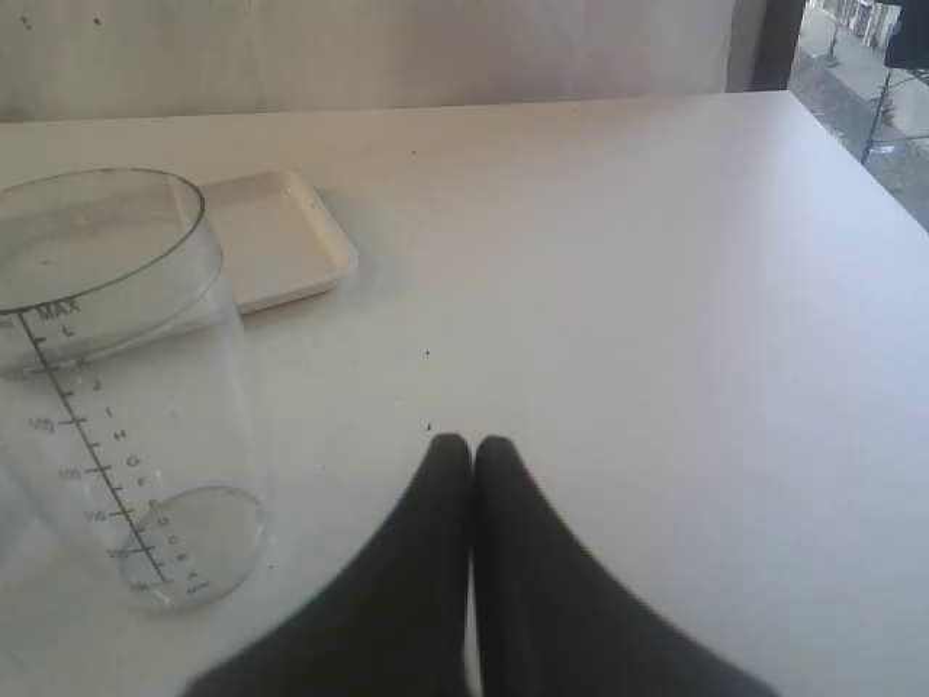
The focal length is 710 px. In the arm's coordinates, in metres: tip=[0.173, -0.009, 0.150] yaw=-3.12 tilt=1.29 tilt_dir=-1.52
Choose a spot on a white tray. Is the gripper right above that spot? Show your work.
White tray: pixel (277, 240)
Where the gripper would land: below the picture
Offset right in the picture ~ -0.147 m
Offset up in the picture ~ 0.372 m
Picture right, in the arm's axes = (cos(yaw), sin(yaw)) = (cos(-3.12), sin(-3.12)) = (-1.000, -0.022)
Picture up, in the arm's axes = (-sin(yaw), cos(yaw)) = (0.022, -1.000)
Move = offset right * picture right + offset up * picture up = -0.147 * (-1.000, -0.022) + 0.372 * (0.022, -1.000) = (0.155, -0.369) m
Goal = tip + move = (0.173, -0.009) + (0.155, -0.369) = (0.328, -0.378) m
Length of the move = sqrt(0.155**2 + (-0.369)**2) = 0.400 m
Lined up (within 0.02 m)? 0.400 >= 0.02, so no
